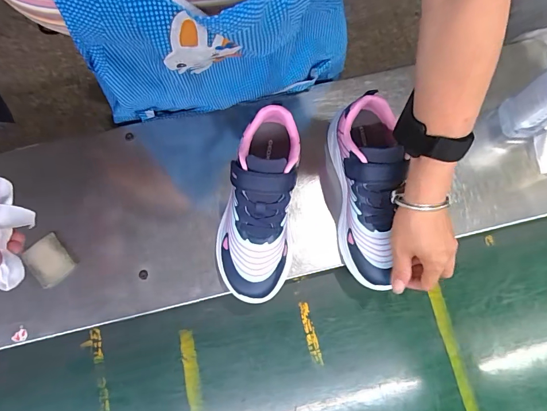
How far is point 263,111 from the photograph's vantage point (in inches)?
17.18

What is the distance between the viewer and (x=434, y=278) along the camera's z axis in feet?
1.353

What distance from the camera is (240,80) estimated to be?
1.509 feet

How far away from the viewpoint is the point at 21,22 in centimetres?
124.8

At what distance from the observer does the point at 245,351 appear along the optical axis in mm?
494

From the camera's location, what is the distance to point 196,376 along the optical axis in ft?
1.582

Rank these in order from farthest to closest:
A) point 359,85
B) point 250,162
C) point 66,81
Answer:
point 66,81 → point 359,85 → point 250,162

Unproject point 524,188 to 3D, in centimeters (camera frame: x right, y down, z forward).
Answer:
(34.1, -2.3, 52.0)

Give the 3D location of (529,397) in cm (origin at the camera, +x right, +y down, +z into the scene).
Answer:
(33.2, 25.0, 49.5)

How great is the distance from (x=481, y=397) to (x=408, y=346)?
108mm

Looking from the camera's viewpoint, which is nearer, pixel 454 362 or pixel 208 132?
pixel 454 362

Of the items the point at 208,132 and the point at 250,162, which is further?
the point at 208,132

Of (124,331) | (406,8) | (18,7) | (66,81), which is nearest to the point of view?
(18,7)

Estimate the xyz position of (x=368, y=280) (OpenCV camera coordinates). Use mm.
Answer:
(116, 93, 459)

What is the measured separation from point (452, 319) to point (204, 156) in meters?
0.446

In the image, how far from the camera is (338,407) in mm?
479

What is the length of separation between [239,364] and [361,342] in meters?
0.166

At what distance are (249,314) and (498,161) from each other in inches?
16.19

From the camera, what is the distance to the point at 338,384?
1.591 feet

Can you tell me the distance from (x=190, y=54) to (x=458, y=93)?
22.8cm

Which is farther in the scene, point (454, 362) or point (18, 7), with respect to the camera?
point (454, 362)

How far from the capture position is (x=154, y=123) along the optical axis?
54.6cm

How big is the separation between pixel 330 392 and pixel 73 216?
0.421 m
